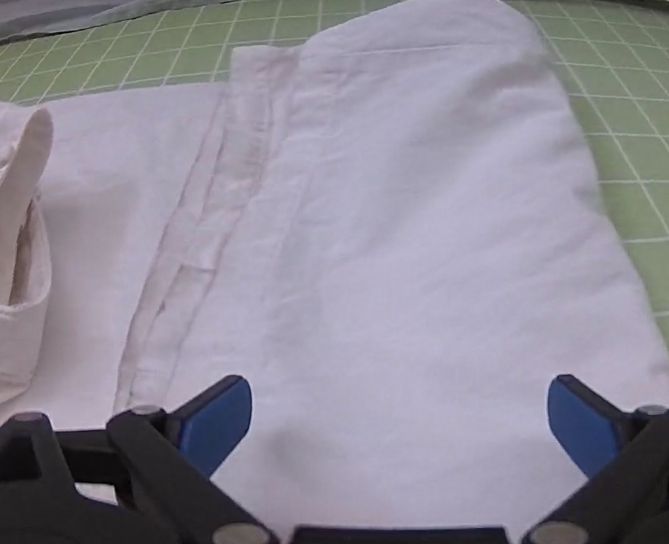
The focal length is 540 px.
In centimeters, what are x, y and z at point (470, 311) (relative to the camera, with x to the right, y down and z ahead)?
(5.4, 1.6, 21.3)

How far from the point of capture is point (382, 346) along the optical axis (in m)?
0.209

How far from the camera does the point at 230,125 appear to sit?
31.5cm

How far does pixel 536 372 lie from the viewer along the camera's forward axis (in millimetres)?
191

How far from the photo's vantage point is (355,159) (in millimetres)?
274

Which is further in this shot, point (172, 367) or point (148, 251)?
point (148, 251)

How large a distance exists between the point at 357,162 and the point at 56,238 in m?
0.171

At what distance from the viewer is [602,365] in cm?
18.3

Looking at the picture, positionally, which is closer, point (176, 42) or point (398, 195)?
point (398, 195)

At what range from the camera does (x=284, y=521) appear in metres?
0.173

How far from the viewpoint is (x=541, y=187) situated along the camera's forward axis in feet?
0.770

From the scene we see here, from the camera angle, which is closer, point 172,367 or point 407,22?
point 172,367

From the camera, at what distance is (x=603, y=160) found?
0.967ft

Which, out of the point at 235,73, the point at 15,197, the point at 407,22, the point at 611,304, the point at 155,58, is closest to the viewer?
the point at 611,304

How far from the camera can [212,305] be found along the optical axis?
222 millimetres

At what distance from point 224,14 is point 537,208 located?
1.203ft

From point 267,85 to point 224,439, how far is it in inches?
10.22

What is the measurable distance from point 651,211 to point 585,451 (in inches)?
8.53

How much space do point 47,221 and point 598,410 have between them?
11.45 inches

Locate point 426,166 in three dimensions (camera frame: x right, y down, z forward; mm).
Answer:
(45, -52, 259)

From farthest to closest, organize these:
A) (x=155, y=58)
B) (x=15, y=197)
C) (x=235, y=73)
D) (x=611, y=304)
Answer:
(x=155, y=58) → (x=235, y=73) → (x=15, y=197) → (x=611, y=304)

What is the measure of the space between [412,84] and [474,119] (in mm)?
41

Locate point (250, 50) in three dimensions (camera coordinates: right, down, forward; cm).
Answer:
(-5.9, -14.6, 33.8)
